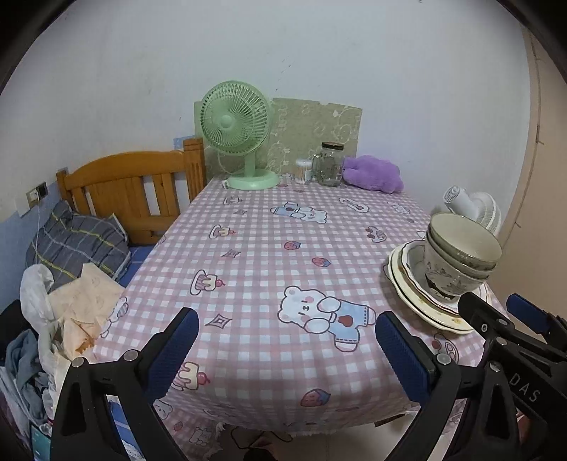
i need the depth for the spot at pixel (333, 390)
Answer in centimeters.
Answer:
19.1 centimeters
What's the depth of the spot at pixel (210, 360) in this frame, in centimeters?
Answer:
21.3 centimeters
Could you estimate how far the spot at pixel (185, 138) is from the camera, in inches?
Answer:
26.3 inches
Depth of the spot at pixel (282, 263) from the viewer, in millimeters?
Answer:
359 millimeters
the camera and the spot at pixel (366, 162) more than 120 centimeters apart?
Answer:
No
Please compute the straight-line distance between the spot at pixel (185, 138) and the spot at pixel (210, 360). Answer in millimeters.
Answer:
753 millimeters
